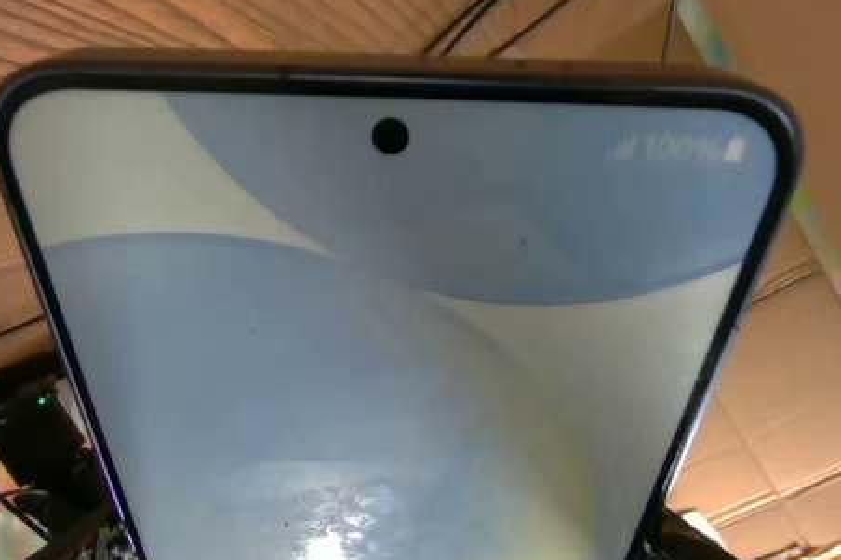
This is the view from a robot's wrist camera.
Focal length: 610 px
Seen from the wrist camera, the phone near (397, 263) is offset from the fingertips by 1 millimetre to the right.
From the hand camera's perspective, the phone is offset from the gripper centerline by 50 millimetres up.
